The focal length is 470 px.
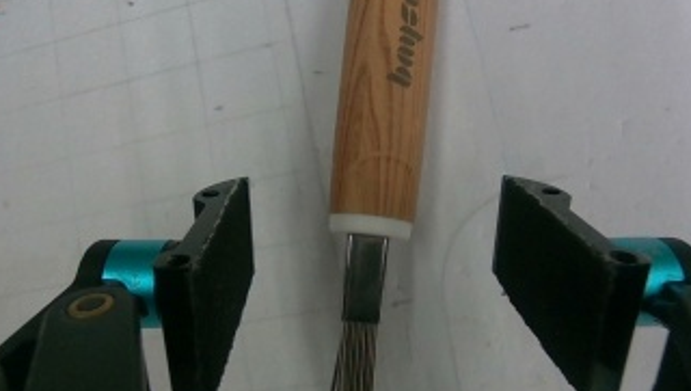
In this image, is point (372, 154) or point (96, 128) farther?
point (96, 128)

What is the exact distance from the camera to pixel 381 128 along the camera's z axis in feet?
0.349

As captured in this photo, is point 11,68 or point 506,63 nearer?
point 506,63

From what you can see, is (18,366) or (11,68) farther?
(11,68)

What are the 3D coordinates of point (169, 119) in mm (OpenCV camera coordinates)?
(-53, -23, 139)

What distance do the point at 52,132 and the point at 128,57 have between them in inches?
1.35

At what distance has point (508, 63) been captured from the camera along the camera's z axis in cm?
12.7

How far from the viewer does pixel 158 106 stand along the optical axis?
0.140 meters

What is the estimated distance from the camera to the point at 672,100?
0.121 metres

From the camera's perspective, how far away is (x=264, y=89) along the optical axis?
0.445ft

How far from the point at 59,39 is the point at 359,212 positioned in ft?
0.385

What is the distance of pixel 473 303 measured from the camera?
123 mm

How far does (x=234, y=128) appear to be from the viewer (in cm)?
13.6

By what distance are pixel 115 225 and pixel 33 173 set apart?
34 mm

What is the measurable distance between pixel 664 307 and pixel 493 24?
8.5cm

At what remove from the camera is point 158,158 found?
13.8 cm

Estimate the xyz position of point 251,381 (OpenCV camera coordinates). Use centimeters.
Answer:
(-2.6, 5.1, 12.9)
